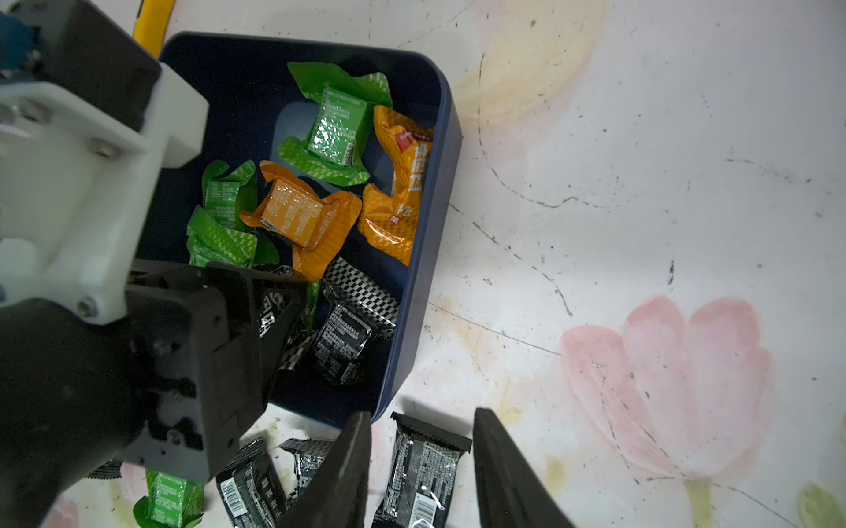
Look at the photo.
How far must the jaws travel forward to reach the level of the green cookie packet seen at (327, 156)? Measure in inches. Approx. 6in
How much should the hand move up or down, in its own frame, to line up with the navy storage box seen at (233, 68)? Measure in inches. Up 4in
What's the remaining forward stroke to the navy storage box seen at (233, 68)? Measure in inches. Approx. 7in
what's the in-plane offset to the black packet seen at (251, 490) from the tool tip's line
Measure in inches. Left 5in / down 6in
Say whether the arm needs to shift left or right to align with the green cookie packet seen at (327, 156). Left
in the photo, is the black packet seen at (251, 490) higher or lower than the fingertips Lower
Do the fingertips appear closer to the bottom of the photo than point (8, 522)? No
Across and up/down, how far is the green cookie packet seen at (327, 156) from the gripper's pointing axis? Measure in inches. Left 2in / up 2in
